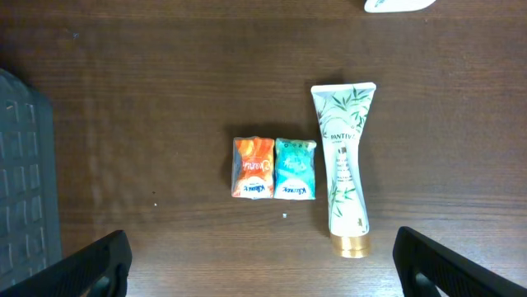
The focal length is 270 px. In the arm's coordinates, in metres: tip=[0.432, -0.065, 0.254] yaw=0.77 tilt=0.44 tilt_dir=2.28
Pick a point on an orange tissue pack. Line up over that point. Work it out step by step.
Orange tissue pack: pixel (253, 157)
Spot straight below the gripper: (258, 173)
Gap right in the image ~ -0.007 m
Gap up in the image ~ 0.018 m
Image right, in the arm's axes = (cos(yaw), sin(yaw)) = (cos(0.77), sin(0.77)) = (0.718, 0.696)
Image up, in the arm's axes = (-sin(yaw), cos(yaw)) = (-0.696, 0.718)
Move = gap right * image right + gap up * image up = -0.007 * (0.718, 0.696) + 0.018 * (-0.696, 0.718) = (-0.018, 0.008) m
New position = tip + move = (0.432, -0.065) + (-0.018, 0.008) = (0.414, -0.057) m
Distance to move = sqrt((-0.018)**2 + 0.008**2) = 0.01970 m
Lined up before the move (within 0.02 m)? 0.01970 < 0.02, so yes
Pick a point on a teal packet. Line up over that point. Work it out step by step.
Teal packet: pixel (295, 151)
Spot straight below the gripper: (258, 173)
Gap right in the image ~ 0.044 m
Gap up in the image ~ 0.027 m
Image right, in the arm's axes = (cos(yaw), sin(yaw)) = (cos(0.77), sin(0.77)) = (0.718, 0.696)
Image up, in the arm's axes = (-sin(yaw), cos(yaw)) = (-0.696, 0.718)
Move = gap right * image right + gap up * image up = 0.044 * (0.718, 0.696) + 0.027 * (-0.696, 0.718) = (0.013, 0.050) m
New position = tip + move = (0.432, -0.065) + (0.013, 0.050) = (0.445, -0.015) m
Distance to move = sqrt(0.013**2 + 0.050**2) = 0.052 m
Lined up before the move (within 0.02 m)? 0.052 >= 0.02, so no
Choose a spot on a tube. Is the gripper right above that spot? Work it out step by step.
Tube: pixel (342, 100)
Spot straight below the gripper: (258, 173)
Gap right in the image ~ 0.100 m
Gap up in the image ~ 0.089 m
Image right, in the arm's axes = (cos(yaw), sin(yaw)) = (cos(0.77), sin(0.77)) = (0.718, 0.696)
Image up, in the arm's axes = (-sin(yaw), cos(yaw)) = (-0.696, 0.718)
Move = gap right * image right + gap up * image up = 0.100 * (0.718, 0.696) + 0.089 * (-0.696, 0.718) = (0.010, 0.134) m
New position = tip + move = (0.432, -0.065) + (0.010, 0.134) = (0.442, 0.069) m
Distance to move = sqrt(0.010**2 + 0.134**2) = 0.134 m
Lined up (within 0.02 m)? 0.134 >= 0.02, so no
